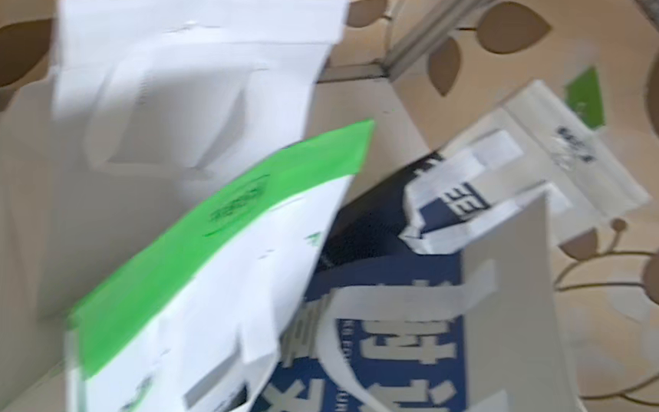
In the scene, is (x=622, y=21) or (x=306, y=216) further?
(x=622, y=21)

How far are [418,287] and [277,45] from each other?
0.679 feet

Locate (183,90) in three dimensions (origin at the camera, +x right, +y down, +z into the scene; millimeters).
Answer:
(-102, -76, 346)

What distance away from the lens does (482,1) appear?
2.758 ft

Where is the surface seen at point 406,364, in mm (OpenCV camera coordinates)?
(48, 105, 404)

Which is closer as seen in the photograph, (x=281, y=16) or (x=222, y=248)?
(x=222, y=248)

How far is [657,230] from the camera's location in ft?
2.591

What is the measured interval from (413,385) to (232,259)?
19.2 cm

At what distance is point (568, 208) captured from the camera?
49.6 centimetres

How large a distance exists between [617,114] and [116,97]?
68.8cm

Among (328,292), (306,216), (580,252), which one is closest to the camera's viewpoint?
(306,216)

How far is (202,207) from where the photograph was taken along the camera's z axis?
0.203 meters

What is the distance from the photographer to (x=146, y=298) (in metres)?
0.183

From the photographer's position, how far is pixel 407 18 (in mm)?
832

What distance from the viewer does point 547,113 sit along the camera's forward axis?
471 millimetres

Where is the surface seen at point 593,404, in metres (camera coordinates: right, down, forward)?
(0.348, 0.258, 0.875)

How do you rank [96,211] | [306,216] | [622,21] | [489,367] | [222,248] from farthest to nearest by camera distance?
[622,21] > [489,367] > [96,211] > [306,216] > [222,248]

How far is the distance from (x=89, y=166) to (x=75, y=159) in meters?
0.012

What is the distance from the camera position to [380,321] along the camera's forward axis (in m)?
0.430

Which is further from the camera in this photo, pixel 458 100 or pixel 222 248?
pixel 458 100

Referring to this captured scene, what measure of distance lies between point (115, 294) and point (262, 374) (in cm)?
18.4

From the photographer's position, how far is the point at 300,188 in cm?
27.9

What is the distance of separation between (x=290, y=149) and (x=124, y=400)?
0.132m
